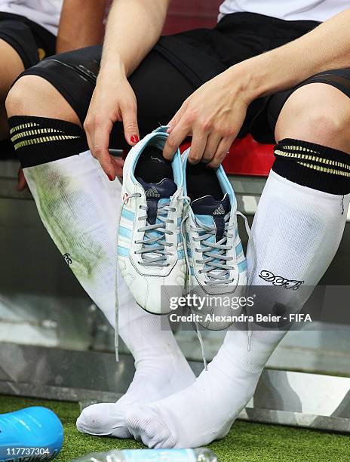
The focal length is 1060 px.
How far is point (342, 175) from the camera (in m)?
1.43
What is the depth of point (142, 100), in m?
1.64
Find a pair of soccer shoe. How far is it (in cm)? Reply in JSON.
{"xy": [179, 234], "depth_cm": 148.5}
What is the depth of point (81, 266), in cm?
160.1
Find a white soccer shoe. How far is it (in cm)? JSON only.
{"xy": [152, 225], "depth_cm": 146.1}
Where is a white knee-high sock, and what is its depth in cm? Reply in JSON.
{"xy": [99, 275], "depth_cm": 159.6}
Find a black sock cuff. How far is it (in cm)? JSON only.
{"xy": [45, 139], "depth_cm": 157.2}
